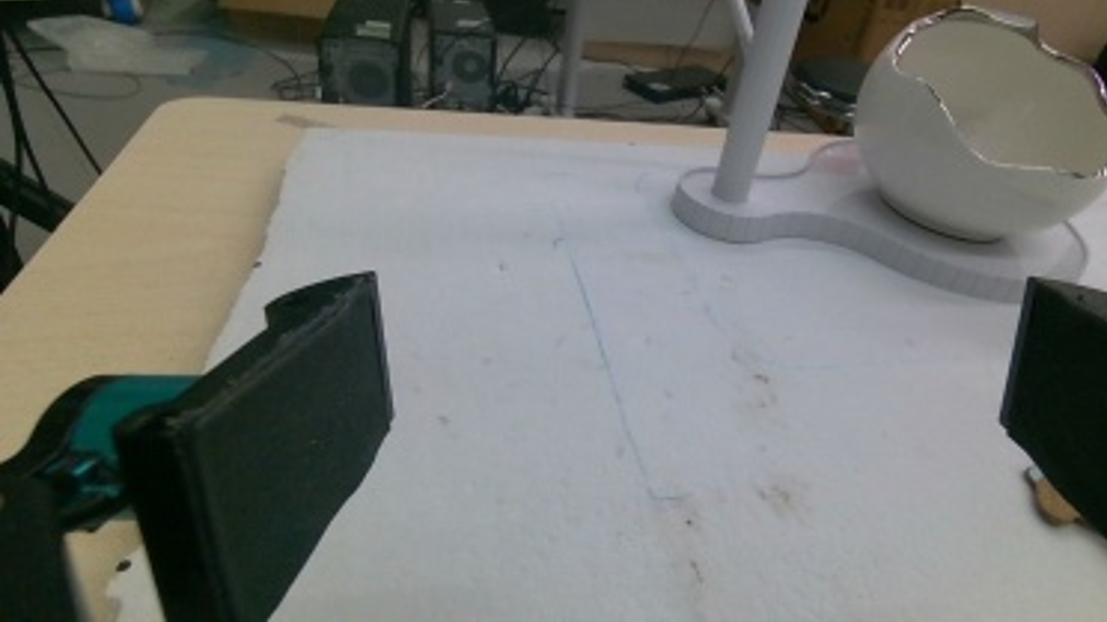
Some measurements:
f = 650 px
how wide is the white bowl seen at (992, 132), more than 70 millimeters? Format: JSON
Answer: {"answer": true}
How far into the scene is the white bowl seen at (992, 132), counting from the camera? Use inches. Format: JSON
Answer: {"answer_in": 15.5}
